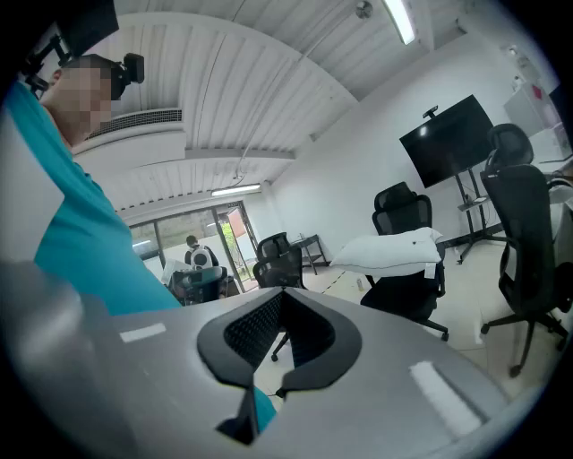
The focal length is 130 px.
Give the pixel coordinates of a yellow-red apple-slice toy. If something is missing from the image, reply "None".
None

